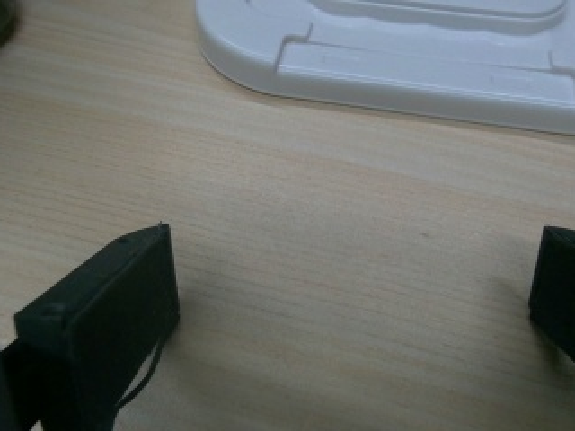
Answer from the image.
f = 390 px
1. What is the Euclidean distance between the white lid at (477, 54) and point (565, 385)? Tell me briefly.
Around 0.105 meters, point to point.
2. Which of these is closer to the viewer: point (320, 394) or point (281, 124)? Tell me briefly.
Point (320, 394), I think.
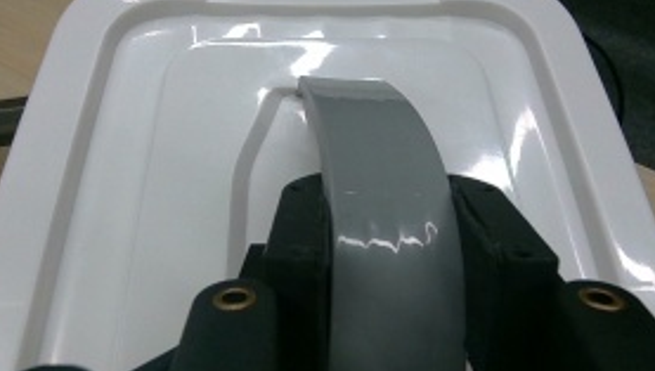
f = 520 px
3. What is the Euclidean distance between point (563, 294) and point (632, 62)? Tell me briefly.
Around 1.670 meters, point to point.
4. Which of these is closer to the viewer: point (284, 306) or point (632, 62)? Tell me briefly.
Point (284, 306), I think.
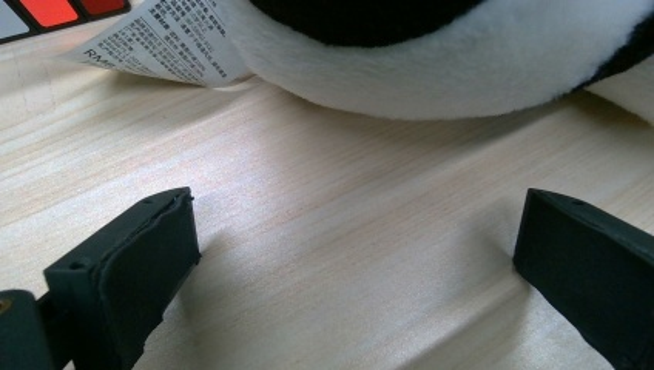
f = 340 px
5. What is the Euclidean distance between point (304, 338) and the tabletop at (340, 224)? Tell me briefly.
Around 0.036 meters, point to point.
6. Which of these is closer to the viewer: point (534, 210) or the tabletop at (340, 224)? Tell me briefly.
Point (534, 210), I think.
